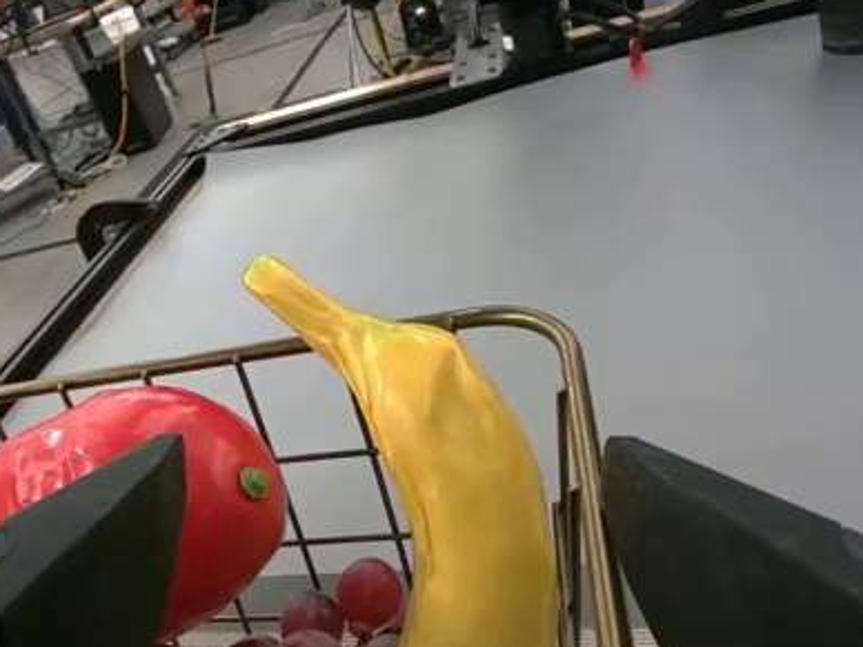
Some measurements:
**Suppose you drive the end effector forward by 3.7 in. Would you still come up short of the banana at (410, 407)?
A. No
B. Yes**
A

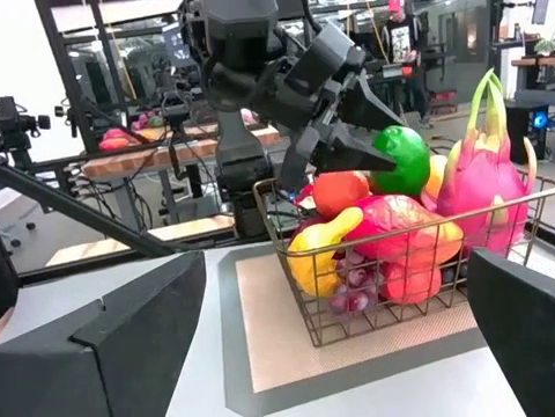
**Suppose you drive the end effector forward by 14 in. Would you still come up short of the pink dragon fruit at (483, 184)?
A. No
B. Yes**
A

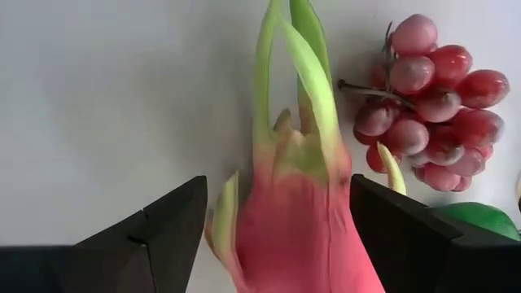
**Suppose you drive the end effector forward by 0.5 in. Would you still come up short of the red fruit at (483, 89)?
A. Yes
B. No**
A

